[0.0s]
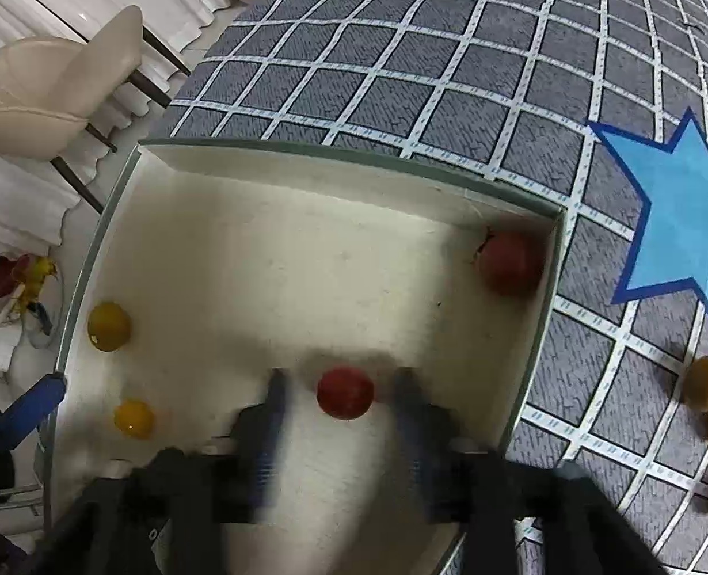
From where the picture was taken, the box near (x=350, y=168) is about 12.9cm away.
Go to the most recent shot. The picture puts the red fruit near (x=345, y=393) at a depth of 11.8cm.
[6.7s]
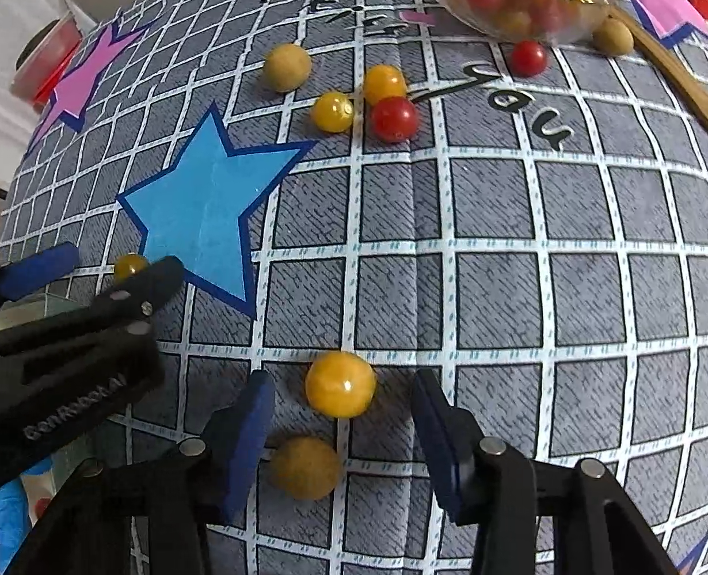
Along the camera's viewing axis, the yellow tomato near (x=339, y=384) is 11.4cm out.
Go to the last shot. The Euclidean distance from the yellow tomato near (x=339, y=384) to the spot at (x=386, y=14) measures 21.8cm.
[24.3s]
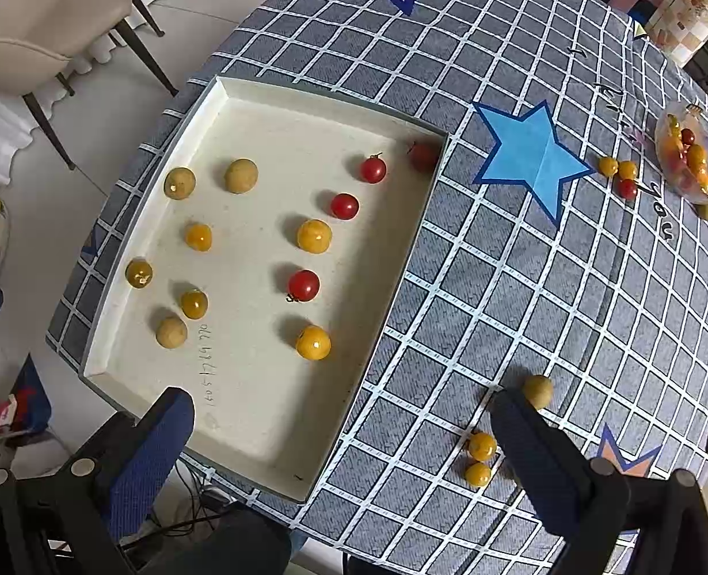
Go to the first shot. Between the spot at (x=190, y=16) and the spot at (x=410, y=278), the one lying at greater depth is the spot at (x=190, y=16).
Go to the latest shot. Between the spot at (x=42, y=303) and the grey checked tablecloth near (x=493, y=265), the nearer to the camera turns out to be the grey checked tablecloth near (x=493, y=265).
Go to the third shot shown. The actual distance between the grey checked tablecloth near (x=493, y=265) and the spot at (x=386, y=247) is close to 8.7cm.
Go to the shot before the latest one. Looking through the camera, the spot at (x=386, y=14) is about 17.7cm away.
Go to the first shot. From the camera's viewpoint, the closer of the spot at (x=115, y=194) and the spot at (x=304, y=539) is the spot at (x=304, y=539).
